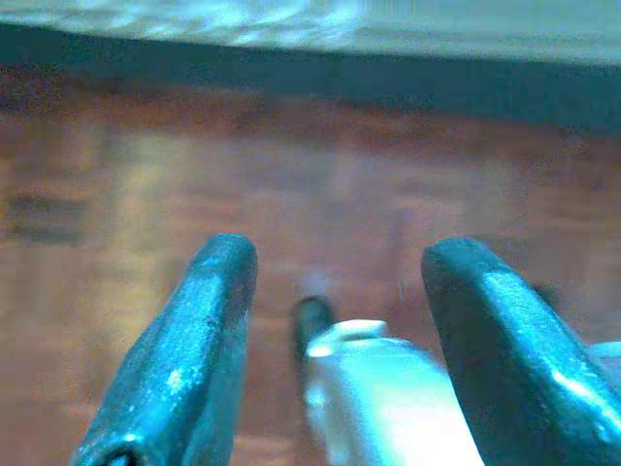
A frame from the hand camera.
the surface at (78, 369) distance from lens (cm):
62
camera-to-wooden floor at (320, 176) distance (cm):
64
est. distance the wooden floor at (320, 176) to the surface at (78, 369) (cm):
50
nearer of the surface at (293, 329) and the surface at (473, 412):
surface at (473, 412)
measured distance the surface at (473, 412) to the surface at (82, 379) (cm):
71
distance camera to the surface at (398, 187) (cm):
65
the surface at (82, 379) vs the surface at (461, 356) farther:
surface at (82, 379)
